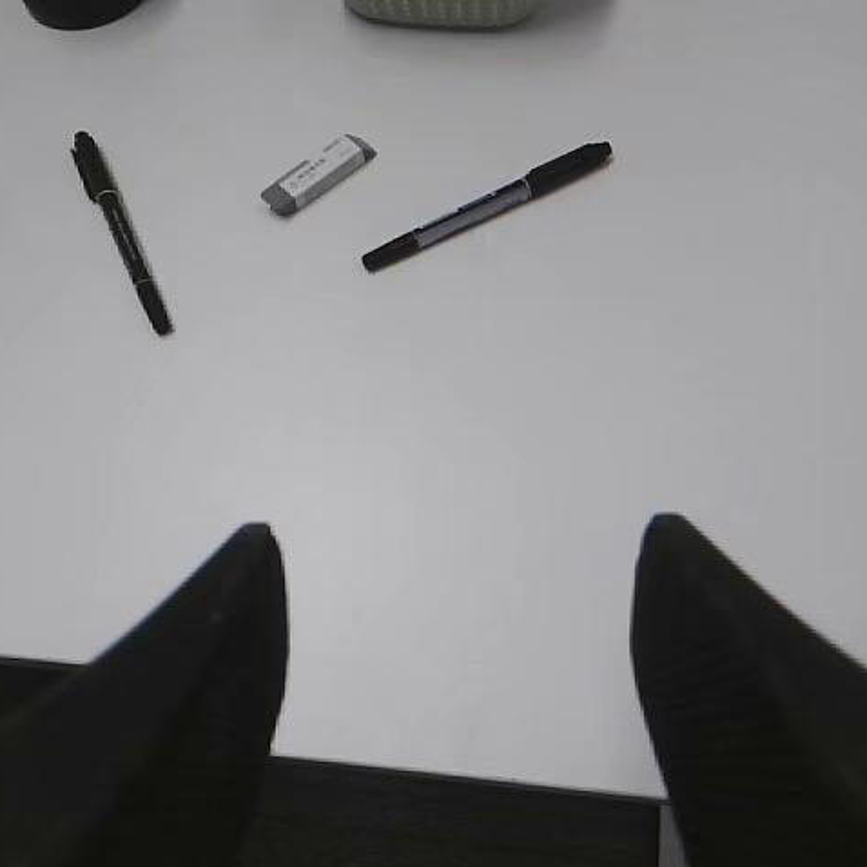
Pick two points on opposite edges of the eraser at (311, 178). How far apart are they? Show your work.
True span ≈ 6.0 cm
Edge pixels: (269, 207), (365, 142)
Apparent span = √((365 - 269)² + (207 - 142)²) = 116 px
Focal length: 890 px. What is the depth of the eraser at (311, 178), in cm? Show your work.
Depth = focal length · true span / apparent span = 890 · 6.0 / 116 = 46.0 cm
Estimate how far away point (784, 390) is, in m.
0.379
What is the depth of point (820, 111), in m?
0.459
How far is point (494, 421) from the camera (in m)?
0.378
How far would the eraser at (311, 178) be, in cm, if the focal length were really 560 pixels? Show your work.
Depth = focal length · true span / apparent span = 560 · 6.0 / 116 = 29.0 cm
